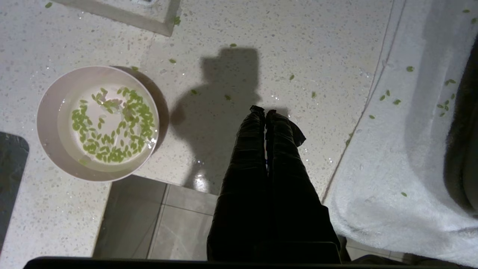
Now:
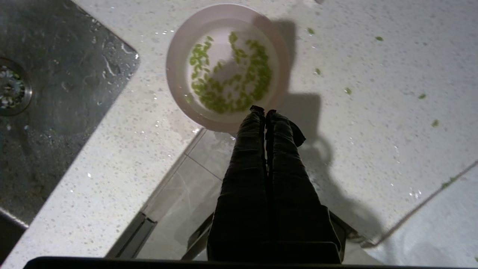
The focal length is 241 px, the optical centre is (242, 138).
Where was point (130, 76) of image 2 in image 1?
[24, 162]
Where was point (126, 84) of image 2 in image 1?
[23, 170]
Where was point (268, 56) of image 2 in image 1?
[141, 97]
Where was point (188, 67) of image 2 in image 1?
[74, 133]
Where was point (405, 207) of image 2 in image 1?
[323, 176]
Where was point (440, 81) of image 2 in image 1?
[300, 59]
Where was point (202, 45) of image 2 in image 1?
[79, 110]
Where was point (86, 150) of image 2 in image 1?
[6, 249]
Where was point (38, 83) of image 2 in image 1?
out of view
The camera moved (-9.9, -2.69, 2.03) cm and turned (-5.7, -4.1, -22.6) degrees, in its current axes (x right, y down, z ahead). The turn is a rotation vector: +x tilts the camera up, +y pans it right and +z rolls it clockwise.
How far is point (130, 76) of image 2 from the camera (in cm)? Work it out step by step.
Match in image 1: (24, 162)
Lens distortion: too large to triangulate
Depth ≈ 28.9 cm
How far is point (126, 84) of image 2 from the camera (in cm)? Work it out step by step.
Match in image 1: (23, 170)
Lens distortion: too large to triangulate
Depth ≈ 29.0 cm
